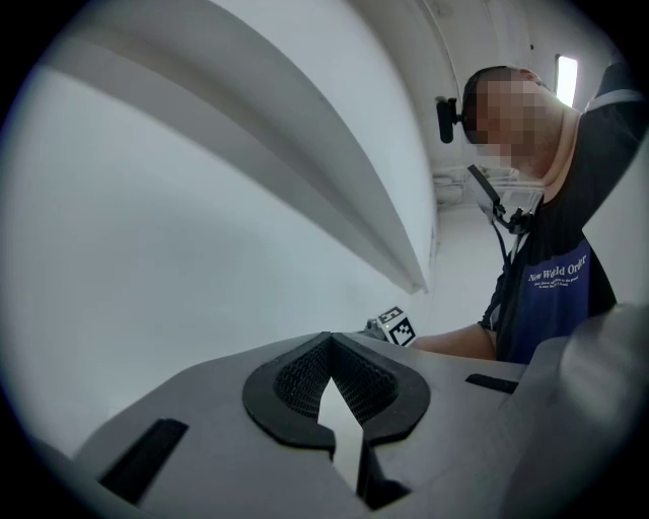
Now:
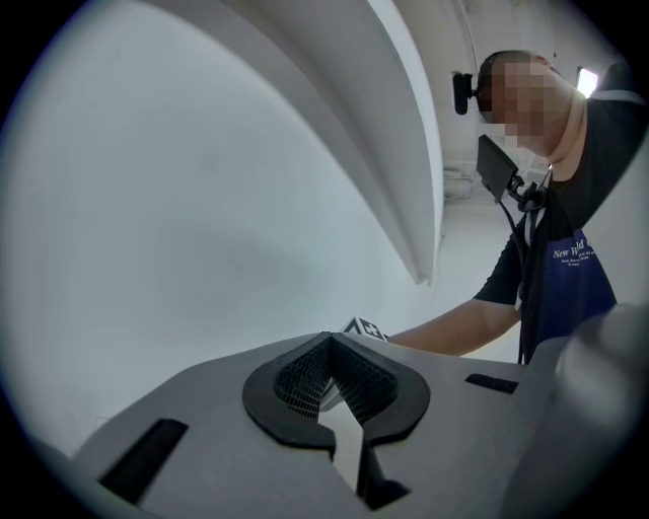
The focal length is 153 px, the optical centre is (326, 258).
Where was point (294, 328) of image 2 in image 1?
[251, 346]
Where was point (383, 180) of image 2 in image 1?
[348, 204]
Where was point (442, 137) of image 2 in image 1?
[428, 145]
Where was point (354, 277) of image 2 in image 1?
[314, 300]
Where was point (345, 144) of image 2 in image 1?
[292, 183]
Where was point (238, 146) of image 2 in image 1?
[188, 216]
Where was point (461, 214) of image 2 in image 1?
[455, 219]
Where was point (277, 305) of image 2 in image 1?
[232, 328]
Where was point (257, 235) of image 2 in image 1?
[209, 278]
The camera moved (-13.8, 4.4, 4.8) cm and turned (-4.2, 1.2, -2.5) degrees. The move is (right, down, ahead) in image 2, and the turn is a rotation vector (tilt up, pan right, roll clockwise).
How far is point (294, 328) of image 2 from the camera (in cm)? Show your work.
In image 1: (251, 346)
Lens distortion: too large to triangulate
Estimated depth ≈ 29.6 cm
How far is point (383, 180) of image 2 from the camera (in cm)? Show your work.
In image 1: (348, 204)
Lens distortion: too large to triangulate
Estimated depth ≈ 54.5 cm
